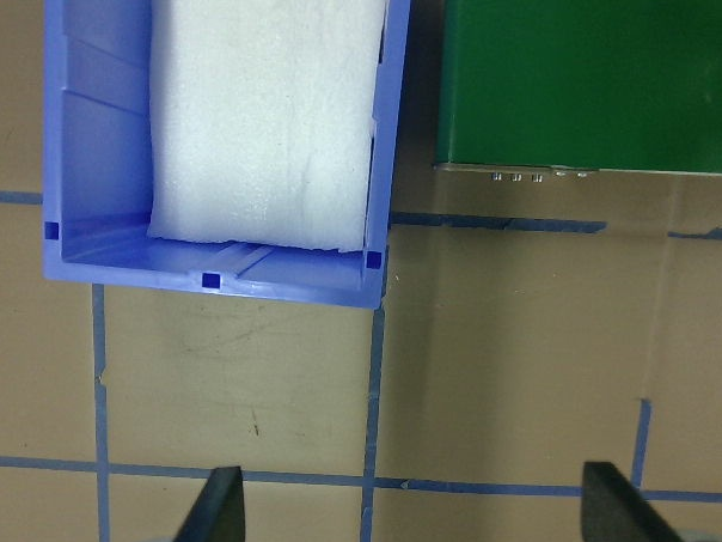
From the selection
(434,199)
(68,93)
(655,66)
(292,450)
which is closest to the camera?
(68,93)

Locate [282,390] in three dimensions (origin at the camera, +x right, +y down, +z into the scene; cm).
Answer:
(-6.9, 10.5, 48.5)

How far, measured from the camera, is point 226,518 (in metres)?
0.129

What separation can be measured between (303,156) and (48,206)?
0.174 meters

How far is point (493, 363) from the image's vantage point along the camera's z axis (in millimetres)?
479

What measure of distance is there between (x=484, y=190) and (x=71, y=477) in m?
0.445

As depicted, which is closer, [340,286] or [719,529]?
[340,286]

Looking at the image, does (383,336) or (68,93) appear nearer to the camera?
(68,93)

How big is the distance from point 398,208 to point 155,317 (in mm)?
226

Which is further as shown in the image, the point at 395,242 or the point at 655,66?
the point at 395,242

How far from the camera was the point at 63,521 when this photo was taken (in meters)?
0.506

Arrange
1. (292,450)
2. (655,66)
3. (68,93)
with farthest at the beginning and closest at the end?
(292,450), (655,66), (68,93)

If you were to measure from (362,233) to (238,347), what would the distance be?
152mm

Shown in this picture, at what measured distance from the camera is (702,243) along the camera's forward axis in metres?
0.461

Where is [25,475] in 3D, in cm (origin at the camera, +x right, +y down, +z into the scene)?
(-30.4, 18.5, 50.0)

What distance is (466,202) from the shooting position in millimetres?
457

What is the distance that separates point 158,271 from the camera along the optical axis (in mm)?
338

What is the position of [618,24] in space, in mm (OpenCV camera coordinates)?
(170, -163, 367)

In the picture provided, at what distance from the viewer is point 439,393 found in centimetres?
48.3

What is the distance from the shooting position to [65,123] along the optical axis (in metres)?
0.324

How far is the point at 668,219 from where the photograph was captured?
0.458 metres

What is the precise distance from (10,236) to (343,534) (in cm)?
39.0

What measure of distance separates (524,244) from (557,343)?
0.302 ft
